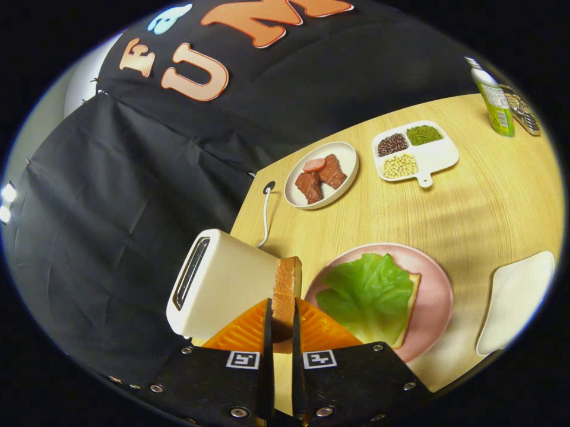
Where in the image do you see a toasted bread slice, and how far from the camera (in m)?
(286, 290), 0.131 m

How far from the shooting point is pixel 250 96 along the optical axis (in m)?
0.62

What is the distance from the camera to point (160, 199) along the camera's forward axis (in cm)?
85.0

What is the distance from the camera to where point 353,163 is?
0.40 m

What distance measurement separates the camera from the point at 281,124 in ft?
2.40

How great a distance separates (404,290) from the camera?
18.1 cm

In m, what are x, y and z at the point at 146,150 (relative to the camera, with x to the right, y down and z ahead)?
(-0.751, -0.404, 0.821)

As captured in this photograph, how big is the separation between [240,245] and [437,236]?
0.30 m

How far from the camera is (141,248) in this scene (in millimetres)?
743

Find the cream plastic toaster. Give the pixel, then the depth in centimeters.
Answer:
[221, 284], 26.9 centimeters

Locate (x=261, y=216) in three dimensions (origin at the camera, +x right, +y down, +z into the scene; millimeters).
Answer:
(-69, 11, 571)

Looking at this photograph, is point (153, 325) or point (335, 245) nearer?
point (335, 245)

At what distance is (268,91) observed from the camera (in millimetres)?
568

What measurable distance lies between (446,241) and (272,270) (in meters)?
0.29

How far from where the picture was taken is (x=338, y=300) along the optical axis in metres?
0.23

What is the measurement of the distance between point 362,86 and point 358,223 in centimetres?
48.5

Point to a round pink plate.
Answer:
[440, 296]

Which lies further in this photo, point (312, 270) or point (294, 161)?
point (294, 161)

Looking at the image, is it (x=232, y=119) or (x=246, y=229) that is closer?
(x=246, y=229)

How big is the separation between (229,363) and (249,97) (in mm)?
826
